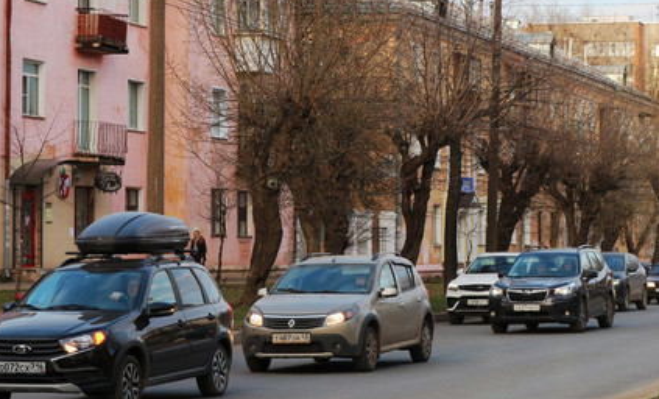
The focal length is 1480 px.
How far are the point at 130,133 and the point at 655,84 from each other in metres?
33.4

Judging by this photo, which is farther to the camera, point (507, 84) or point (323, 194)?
point (507, 84)

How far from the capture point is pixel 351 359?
881 inches

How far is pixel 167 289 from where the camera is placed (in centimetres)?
1620

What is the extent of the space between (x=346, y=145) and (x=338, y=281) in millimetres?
14511

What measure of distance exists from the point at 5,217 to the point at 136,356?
26.7m

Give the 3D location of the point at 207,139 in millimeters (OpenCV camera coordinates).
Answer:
(-3992, -1970, 48809)

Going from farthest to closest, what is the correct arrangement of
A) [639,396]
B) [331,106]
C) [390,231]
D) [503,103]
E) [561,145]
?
[390,231], [561,145], [503,103], [331,106], [639,396]

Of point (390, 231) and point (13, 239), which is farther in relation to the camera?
point (390, 231)

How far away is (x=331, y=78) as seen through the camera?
33154 millimetres

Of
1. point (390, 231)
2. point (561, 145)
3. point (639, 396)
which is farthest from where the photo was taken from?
point (390, 231)

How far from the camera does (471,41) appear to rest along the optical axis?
142ft

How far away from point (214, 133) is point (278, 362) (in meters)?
28.0

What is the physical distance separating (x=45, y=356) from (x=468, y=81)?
27.3 m

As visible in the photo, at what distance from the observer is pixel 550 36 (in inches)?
2784

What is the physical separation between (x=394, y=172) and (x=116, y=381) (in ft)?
90.9

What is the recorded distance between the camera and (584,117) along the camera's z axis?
5833cm

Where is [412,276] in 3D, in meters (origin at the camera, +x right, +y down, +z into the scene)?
(1.27, 1.19, 22.71)

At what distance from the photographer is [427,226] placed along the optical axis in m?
66.6

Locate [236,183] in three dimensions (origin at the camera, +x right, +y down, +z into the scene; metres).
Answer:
(-3.05, -0.53, 48.40)

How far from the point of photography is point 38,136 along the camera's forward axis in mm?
42375

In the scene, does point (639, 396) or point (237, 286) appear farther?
point (237, 286)

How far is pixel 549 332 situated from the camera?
3160 cm
